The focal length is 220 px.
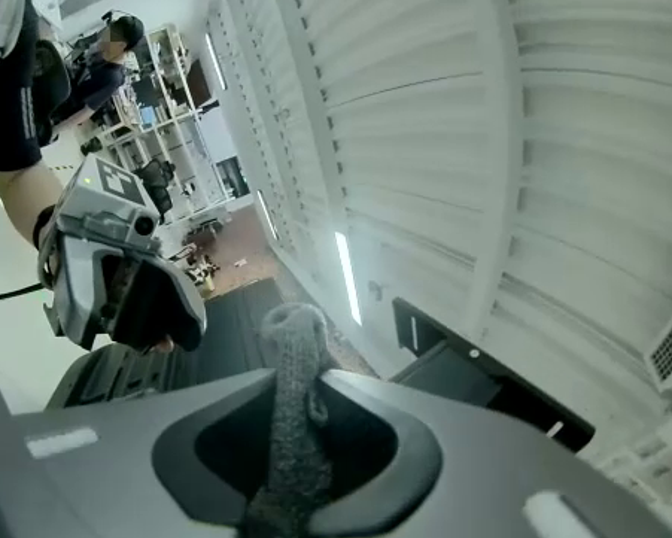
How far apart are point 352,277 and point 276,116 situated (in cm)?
279.9

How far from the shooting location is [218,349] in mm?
424

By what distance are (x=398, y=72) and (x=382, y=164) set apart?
28.06 inches

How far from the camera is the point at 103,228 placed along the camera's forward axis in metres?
0.123

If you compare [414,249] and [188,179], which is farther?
[188,179]

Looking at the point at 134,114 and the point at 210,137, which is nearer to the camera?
the point at 134,114

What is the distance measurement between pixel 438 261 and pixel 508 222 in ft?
2.324

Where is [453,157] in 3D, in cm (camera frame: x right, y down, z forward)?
(70.9, -64.3, 118.6)

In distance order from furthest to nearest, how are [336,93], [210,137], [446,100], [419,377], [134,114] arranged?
[210,137] > [134,114] > [336,93] > [446,100] > [419,377]

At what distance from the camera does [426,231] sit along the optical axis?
5.501 feet

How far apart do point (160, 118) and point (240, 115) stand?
165.2cm

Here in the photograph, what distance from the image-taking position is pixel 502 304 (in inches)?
51.70

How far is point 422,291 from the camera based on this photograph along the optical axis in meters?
2.037

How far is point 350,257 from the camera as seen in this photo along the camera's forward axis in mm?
2023

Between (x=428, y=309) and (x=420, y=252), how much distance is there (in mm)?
578

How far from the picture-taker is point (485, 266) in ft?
3.932

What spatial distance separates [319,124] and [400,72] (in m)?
1.058

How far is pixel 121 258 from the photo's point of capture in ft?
0.460

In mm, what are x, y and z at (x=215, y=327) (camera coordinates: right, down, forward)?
(-295, 148, 502)

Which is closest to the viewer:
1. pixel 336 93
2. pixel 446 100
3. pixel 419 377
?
pixel 419 377

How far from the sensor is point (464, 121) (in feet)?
3.322

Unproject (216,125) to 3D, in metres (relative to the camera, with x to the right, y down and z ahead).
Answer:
(-2.497, -3.088, 3.875)

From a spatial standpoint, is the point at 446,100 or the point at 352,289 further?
the point at 352,289
